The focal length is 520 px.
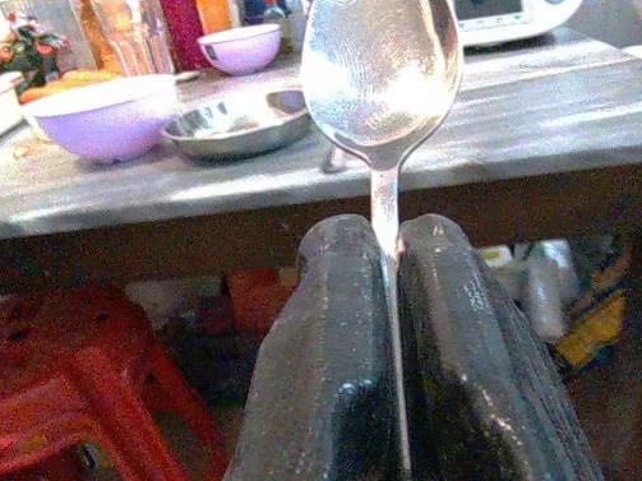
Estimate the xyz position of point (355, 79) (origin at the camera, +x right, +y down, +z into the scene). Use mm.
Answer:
(8, -37, 118)

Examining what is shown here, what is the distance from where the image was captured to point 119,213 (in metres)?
0.420

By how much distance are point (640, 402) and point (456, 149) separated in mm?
325

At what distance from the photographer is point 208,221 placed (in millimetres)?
427

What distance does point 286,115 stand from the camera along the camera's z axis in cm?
52.4

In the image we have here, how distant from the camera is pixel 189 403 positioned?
3.135ft

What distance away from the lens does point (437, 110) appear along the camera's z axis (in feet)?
0.370

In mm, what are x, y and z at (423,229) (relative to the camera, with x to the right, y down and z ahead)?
(19, -2, 95)

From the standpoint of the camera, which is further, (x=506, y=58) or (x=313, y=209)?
(x=506, y=58)

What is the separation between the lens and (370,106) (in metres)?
0.116

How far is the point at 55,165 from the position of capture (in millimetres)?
556

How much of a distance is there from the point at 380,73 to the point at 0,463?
759mm

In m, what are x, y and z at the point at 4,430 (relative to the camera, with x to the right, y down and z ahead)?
(-0.384, 0.231, 0.658)

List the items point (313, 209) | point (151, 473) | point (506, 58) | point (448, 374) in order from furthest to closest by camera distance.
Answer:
point (151, 473) → point (506, 58) → point (313, 209) → point (448, 374)

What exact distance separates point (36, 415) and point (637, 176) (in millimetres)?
711

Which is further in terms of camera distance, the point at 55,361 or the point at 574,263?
the point at 574,263

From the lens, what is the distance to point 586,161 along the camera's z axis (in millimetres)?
352

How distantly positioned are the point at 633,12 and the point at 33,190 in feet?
3.337

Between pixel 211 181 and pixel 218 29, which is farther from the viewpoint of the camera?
pixel 218 29

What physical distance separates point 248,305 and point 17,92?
55.0 centimetres

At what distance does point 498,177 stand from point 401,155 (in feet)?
0.904

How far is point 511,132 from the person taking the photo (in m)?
0.402

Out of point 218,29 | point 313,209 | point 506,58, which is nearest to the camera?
point 313,209
